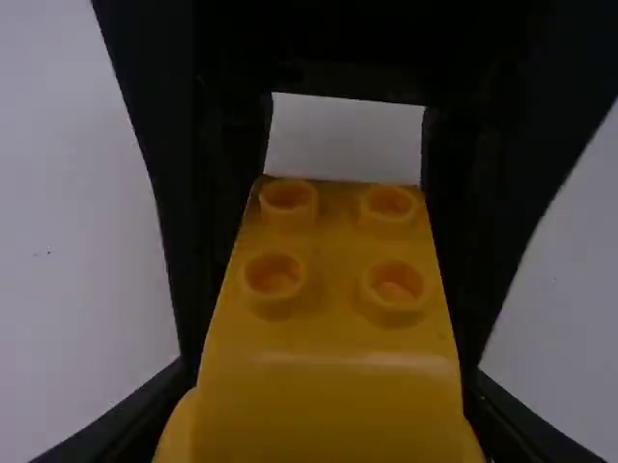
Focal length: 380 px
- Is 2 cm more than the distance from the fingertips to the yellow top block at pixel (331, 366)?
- no
